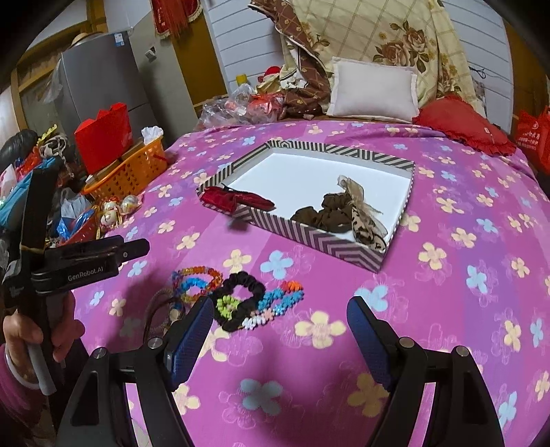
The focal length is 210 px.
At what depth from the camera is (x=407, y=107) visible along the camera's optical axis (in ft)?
2.011

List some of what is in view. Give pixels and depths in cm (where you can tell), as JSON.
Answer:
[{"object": "striped box", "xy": [327, 241], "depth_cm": 22.7}, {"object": "floral bedspread", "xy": [464, 275]}]

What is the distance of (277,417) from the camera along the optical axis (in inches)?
5.33

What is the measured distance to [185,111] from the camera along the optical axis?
1315mm

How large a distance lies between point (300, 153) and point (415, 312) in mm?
386

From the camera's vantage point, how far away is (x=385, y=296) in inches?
7.57

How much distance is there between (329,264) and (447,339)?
15.8 centimetres

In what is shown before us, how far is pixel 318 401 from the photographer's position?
5.47 inches

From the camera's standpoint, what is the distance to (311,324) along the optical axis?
0.192 meters

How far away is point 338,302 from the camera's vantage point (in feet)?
0.660

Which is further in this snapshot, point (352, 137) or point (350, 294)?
point (352, 137)

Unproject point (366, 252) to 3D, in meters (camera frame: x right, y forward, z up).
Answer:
(0.089, 0.198, -0.008)

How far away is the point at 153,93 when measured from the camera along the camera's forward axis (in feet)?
4.065

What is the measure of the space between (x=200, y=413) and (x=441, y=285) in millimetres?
280

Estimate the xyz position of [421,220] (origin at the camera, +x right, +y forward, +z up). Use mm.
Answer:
(204, 249, 33)

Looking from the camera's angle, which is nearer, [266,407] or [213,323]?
[266,407]

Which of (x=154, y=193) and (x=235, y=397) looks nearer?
(x=235, y=397)

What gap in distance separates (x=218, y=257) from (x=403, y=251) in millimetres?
239
